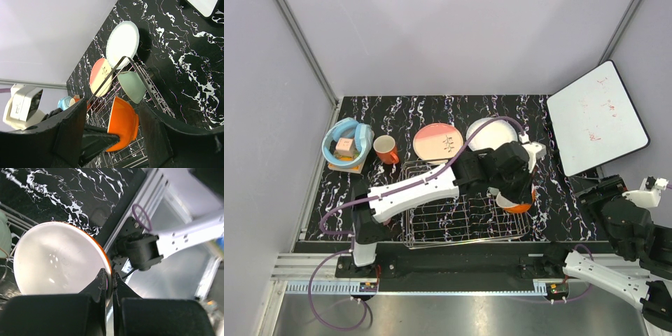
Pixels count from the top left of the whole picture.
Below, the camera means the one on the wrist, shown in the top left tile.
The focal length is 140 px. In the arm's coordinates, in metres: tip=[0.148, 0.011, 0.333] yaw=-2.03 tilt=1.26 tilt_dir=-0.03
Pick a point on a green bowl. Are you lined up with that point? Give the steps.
Green bowl: at (132, 85)
Going straight down, the gripper lands at: (213, 105)
Offset right in the image ~ -0.165 m
Offset up in the image ~ 0.062 m
Image right, in the arm's axes = (cos(yaw), sin(yaw)) = (cos(-2.03), sin(-2.03)) = (-0.443, -0.896)
Image up, in the arm's axes = (-sin(yaw), cos(yaw)) = (0.896, -0.443)
Move = offset right * image right + offset up * image up = -0.165 * (-0.443, -0.896) + 0.062 * (0.896, -0.443) = (0.129, 0.120) m
Target = tip + move = (0.148, 0.011) + (0.129, 0.120) = (0.277, 0.131) m
Length of the move = sqrt(0.129**2 + 0.120**2) = 0.176 m
Lined up (within 0.02 m)? 0.176 >= 0.02, so no
